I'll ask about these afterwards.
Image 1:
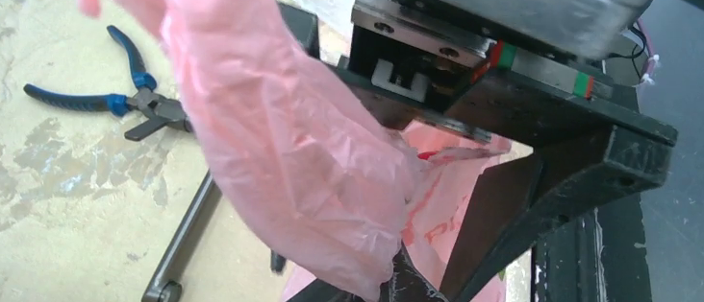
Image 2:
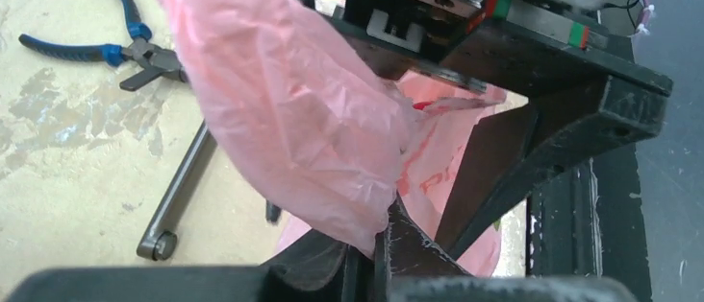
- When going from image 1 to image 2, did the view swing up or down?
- down
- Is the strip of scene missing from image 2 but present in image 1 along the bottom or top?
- top
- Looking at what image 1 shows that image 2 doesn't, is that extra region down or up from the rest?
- up
